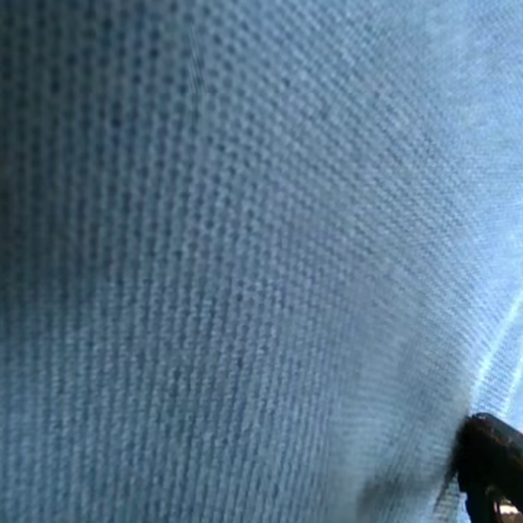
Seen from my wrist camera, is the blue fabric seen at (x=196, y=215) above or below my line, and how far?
Target offset 5.2 centimetres up.
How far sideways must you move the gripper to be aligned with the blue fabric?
For the blue fabric: 1.0 centimetres left.
